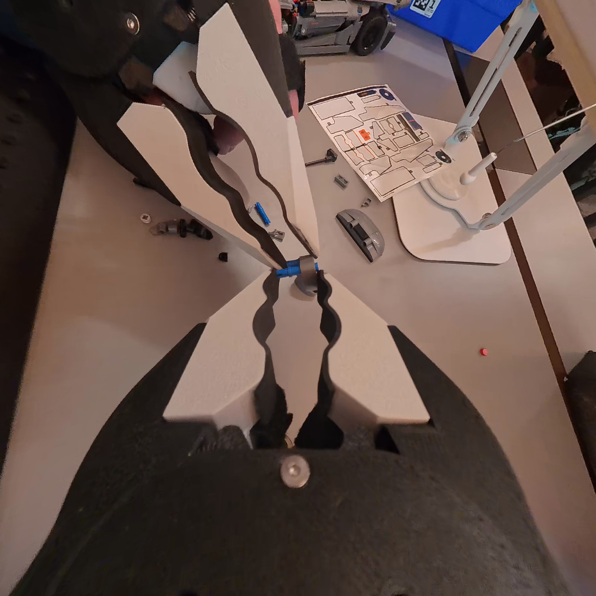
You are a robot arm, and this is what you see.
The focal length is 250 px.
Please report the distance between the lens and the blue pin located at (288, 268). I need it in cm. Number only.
13.8
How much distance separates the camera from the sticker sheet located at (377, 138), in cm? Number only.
32.4
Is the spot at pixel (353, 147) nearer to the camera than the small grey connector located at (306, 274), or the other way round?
small grey connector located at (306, 274)
